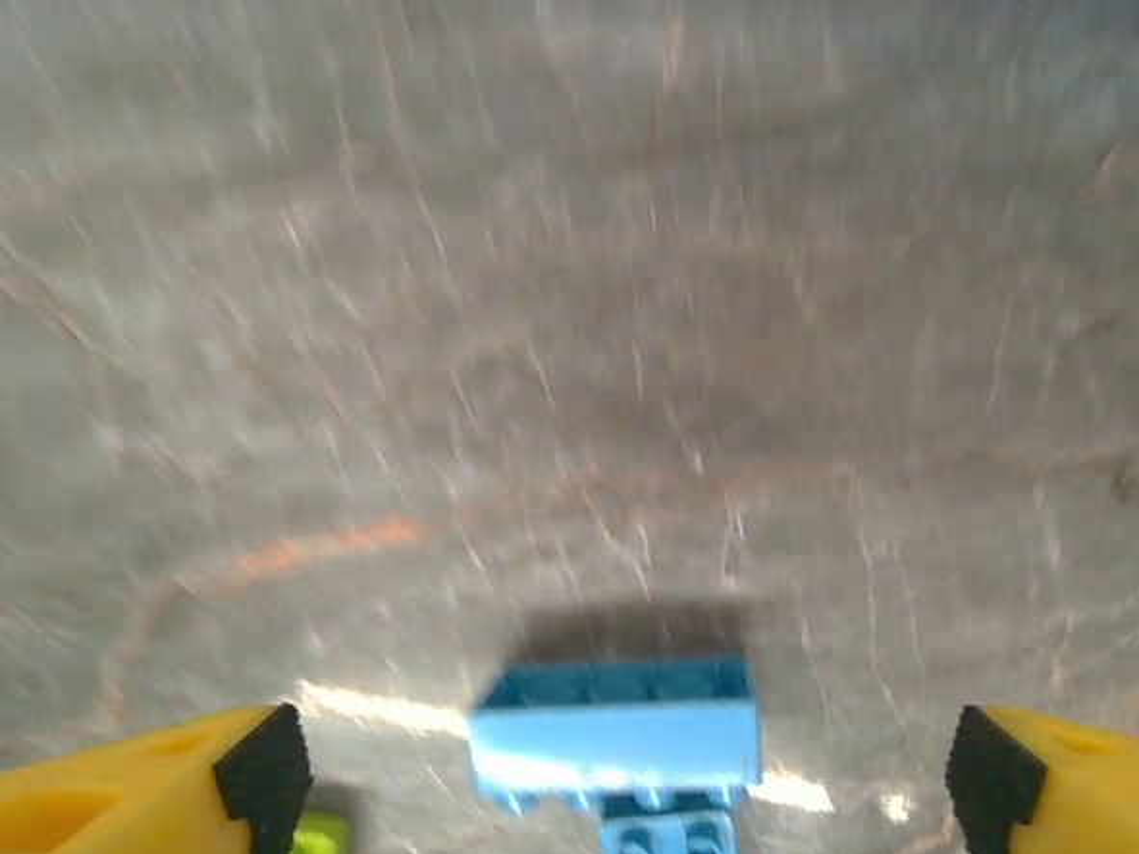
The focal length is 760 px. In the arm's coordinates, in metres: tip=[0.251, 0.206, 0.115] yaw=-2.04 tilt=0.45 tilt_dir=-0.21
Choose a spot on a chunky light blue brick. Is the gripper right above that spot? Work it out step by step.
Chunky light blue brick: at (652, 731)
Where the gripper would land: (676, 589)
Offset right in the picture: about -0.004 m
Offset up in the picture: about -0.025 m
Picture right, in the arm's axes = (cos(yaw), sin(yaw)) = (cos(-2.04), sin(-2.04)) = (-0.452, -0.892)
Picture up, in the arm's axes = (-sin(yaw), cos(yaw)) = (0.892, -0.452)
Move = offset right * picture right + offset up * picture up = -0.004 * (-0.452, -0.892) + (-0.025) * (0.892, -0.452) = (-0.020, 0.015) m
New position = tip + move = (0.251, 0.206) + (-0.020, 0.015) = (0.231, 0.221) m
Distance to move = sqrt((-0.020)^2 + 0.015^2) = 0.025 m
Lined up (within 0.02 m)? 0.025 >= 0.02, so no
